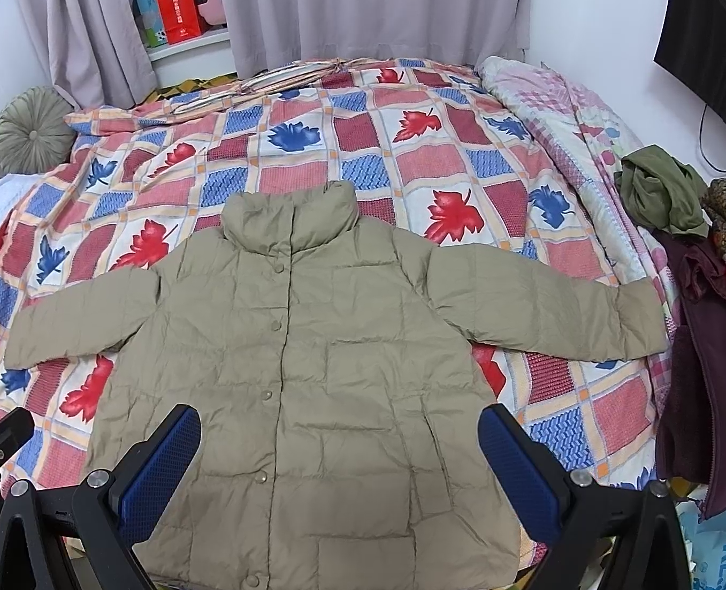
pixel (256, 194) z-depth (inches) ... 21.8
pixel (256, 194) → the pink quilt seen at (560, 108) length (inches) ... 33.5
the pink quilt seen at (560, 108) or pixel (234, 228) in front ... pixel (234, 228)
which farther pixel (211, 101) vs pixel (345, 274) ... pixel (211, 101)
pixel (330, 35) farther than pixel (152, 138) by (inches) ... 5.0
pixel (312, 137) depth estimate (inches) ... 27.2
